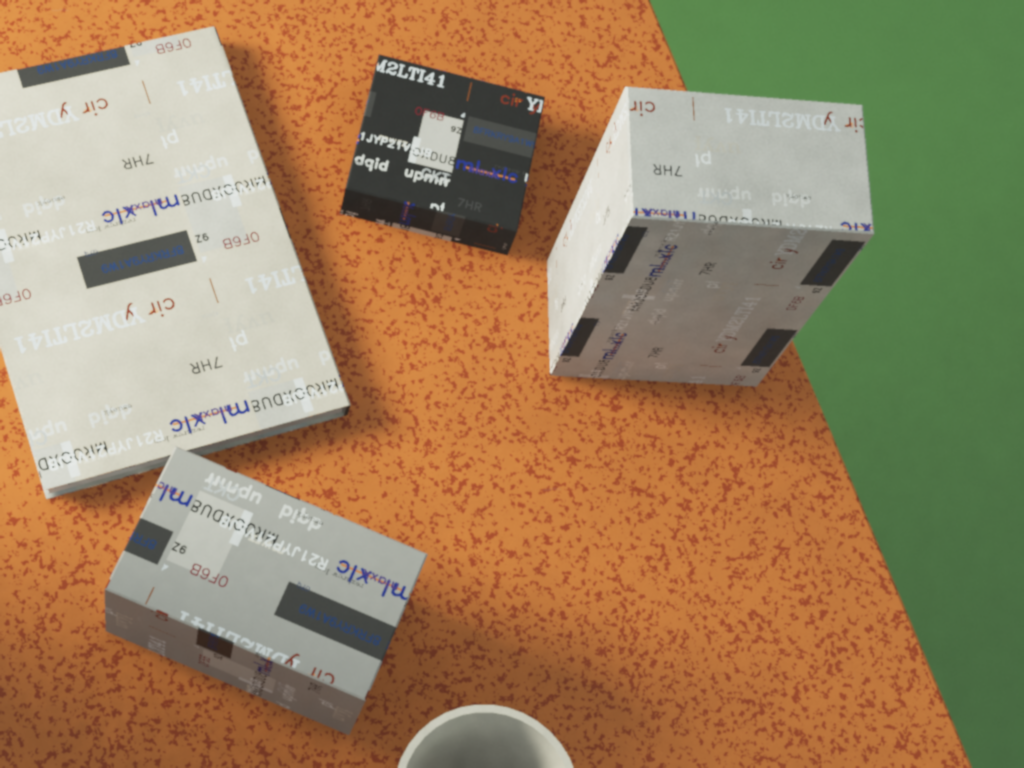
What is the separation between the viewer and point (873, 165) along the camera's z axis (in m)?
2.004

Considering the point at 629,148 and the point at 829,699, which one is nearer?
the point at 629,148

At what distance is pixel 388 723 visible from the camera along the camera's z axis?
35.41 inches

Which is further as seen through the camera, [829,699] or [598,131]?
[598,131]

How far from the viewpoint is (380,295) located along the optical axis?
3.204ft

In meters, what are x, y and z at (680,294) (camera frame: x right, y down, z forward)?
(0.074, -0.039, 0.891)

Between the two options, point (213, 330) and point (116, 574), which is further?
point (213, 330)

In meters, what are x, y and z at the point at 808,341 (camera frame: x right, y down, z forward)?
(0.281, -0.040, 1.918)

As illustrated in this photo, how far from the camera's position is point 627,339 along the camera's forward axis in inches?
36.86

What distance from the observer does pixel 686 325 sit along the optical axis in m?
0.922

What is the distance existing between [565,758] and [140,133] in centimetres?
37.7

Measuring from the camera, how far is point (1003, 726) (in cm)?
180.7

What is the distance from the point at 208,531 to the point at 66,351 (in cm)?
13.2

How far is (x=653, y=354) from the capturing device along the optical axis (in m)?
0.953

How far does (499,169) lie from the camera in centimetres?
98.2

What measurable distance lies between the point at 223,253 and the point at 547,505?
0.634 ft

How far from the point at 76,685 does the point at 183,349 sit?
0.161m
